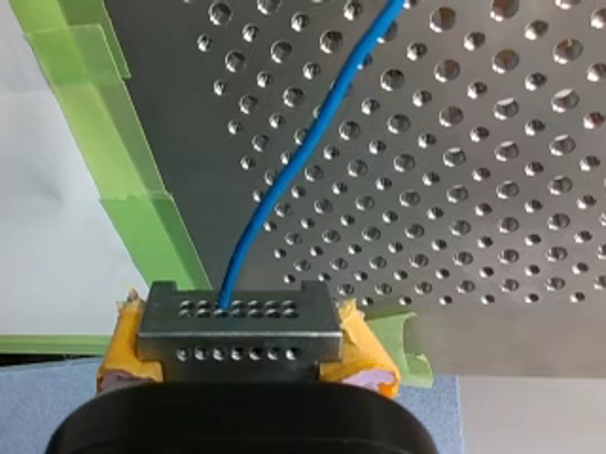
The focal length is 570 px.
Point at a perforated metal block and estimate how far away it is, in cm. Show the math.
Pixel: (262, 341)
Edges: (139, 331), (339, 331)
Apparent size = 339 - 139 = 200 px
Real size ≈ 3.8 cm
Distance from the camera = focal length · real size / apparent size = 570 · 3.8 / 200 = 10.8 cm
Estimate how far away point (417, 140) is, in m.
0.245
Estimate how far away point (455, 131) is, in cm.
23.7
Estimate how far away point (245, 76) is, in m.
0.243
